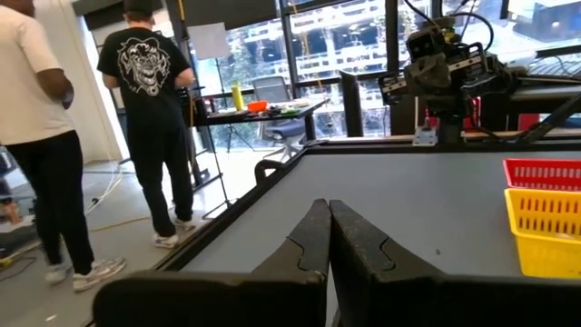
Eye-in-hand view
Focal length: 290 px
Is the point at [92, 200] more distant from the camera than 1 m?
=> Yes
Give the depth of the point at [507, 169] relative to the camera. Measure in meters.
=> 0.43 m
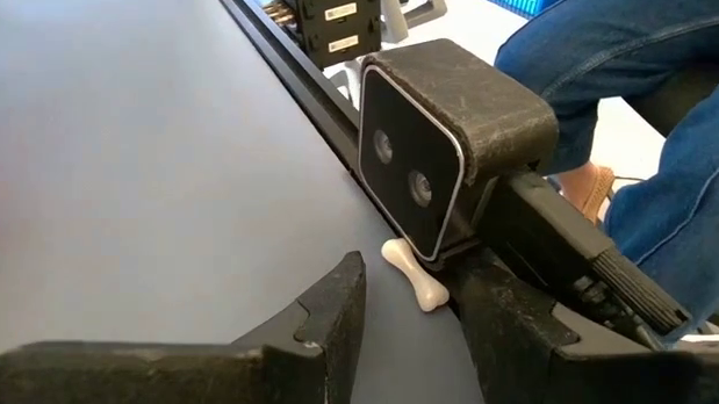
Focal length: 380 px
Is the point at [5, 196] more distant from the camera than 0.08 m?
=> Yes
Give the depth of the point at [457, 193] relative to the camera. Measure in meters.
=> 0.08 m
